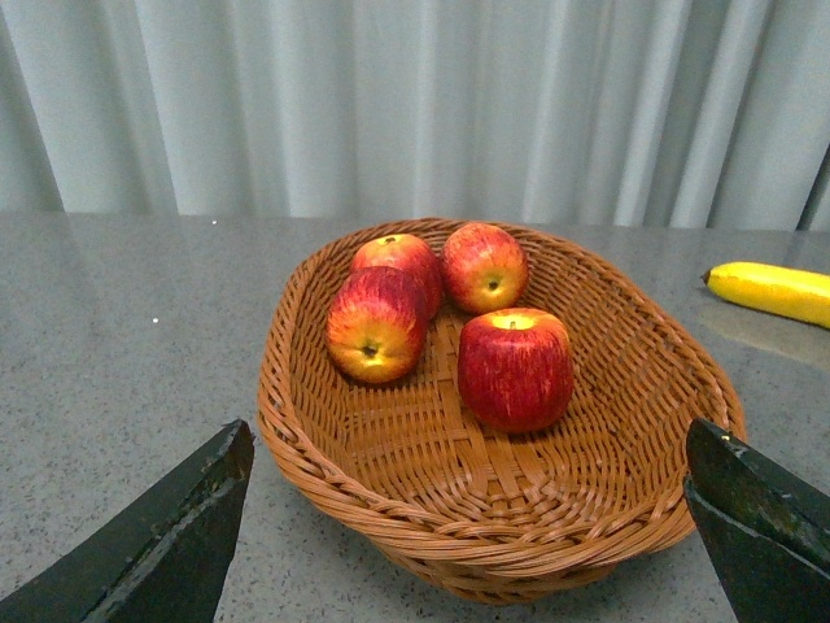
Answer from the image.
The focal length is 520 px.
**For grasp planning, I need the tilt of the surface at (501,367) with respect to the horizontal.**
65°

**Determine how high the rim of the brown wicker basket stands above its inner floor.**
0.058 m

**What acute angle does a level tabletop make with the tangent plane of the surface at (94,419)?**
0°

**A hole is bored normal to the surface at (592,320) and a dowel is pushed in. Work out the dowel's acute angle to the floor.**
28°

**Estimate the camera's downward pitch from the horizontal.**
29°

